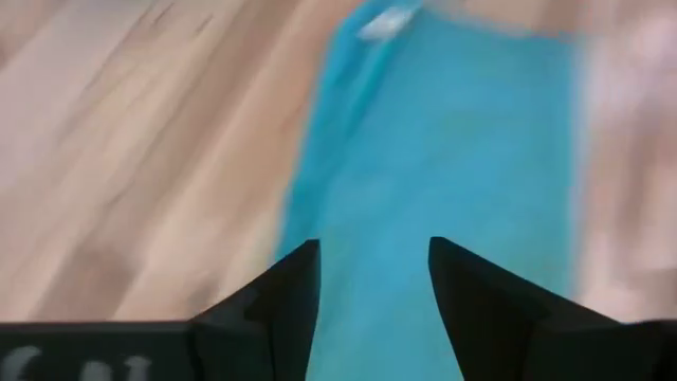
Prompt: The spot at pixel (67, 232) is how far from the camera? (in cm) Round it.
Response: 19 cm

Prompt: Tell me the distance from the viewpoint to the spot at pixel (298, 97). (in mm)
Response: 230 mm

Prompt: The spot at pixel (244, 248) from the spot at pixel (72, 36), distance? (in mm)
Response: 174 mm

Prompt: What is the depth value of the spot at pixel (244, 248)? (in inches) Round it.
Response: 8 in

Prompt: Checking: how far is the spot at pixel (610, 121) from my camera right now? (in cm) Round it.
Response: 27 cm

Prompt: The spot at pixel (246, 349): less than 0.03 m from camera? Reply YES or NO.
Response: NO

